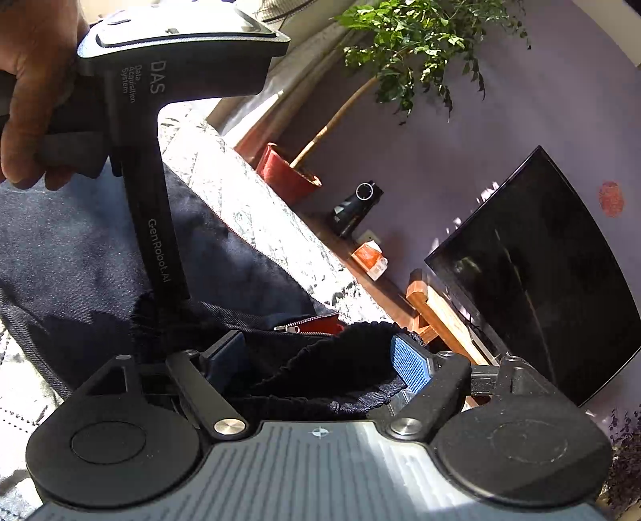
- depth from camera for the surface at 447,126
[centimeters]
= 114.4
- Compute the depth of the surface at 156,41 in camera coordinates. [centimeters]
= 7.6
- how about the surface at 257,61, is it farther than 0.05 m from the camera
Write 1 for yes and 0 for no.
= 1
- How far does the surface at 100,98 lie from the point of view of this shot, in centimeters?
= 8.1
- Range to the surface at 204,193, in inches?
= 14.4
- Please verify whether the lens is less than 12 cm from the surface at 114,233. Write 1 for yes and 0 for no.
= 0
